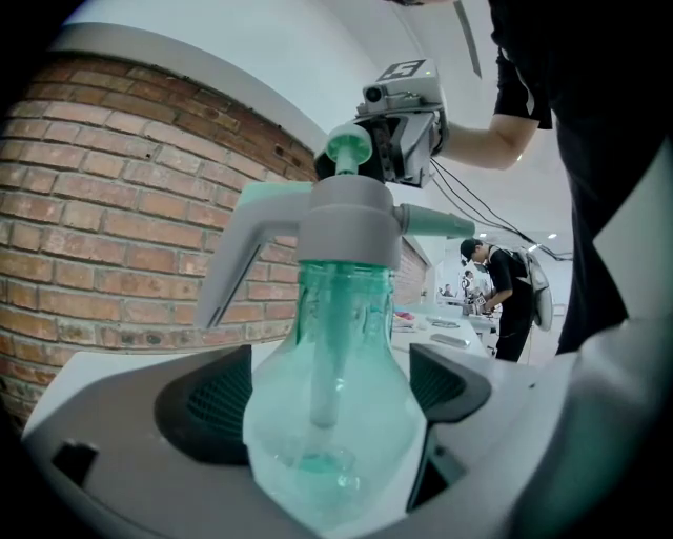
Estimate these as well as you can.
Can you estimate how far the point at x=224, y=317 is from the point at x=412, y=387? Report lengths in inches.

17 in

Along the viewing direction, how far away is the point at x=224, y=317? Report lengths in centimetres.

34 cm

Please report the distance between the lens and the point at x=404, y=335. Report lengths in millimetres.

608 mm

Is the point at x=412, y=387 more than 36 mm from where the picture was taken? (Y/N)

Y

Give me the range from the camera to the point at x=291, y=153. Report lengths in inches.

19 in

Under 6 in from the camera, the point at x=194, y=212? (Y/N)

N

